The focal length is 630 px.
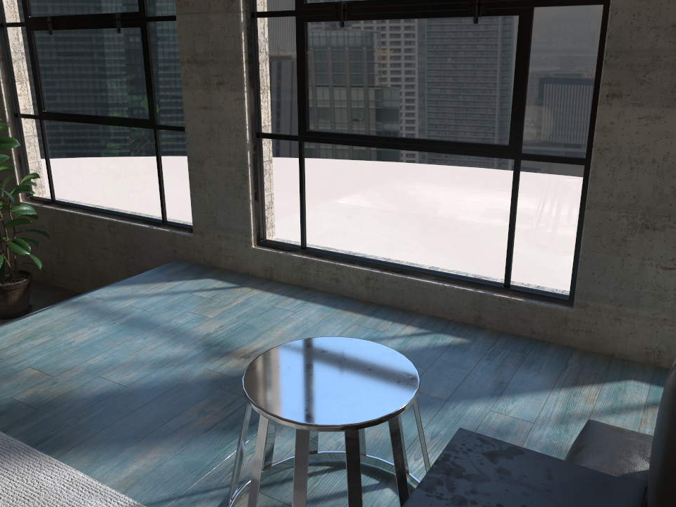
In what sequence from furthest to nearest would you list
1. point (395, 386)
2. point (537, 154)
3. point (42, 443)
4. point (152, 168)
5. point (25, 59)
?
point (25, 59), point (152, 168), point (537, 154), point (42, 443), point (395, 386)

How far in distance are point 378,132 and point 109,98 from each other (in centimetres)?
195

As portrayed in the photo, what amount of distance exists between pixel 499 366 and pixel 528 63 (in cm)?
127

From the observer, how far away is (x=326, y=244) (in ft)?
11.2

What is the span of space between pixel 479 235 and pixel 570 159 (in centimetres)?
54

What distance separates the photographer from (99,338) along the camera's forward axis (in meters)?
2.87

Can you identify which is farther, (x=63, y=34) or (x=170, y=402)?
(x=63, y=34)

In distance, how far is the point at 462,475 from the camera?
4.44 feet

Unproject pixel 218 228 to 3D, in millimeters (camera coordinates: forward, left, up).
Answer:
(3716, 714, 147)

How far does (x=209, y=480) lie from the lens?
1.93m

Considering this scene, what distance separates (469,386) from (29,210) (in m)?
3.22

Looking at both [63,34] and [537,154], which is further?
[63,34]

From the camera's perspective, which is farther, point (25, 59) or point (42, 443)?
point (25, 59)

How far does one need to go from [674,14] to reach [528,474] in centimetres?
179

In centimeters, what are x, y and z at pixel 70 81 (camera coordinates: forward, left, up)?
(415, 179, 115)

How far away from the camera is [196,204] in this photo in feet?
12.3

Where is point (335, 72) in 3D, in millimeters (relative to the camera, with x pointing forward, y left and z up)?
(3103, 11, 898)

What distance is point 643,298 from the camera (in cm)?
257

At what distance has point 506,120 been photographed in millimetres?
2735

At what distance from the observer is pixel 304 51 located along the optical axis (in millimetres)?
3155

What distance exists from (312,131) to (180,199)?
113cm

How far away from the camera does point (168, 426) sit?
86.8 inches

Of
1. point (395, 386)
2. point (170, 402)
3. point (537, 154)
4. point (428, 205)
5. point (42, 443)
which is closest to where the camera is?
point (395, 386)
